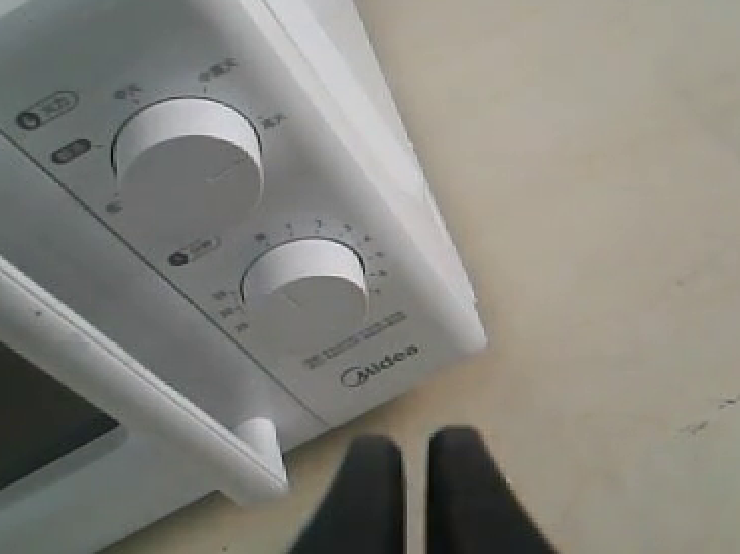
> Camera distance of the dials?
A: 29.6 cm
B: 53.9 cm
A
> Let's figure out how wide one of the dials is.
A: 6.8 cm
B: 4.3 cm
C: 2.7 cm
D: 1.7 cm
B
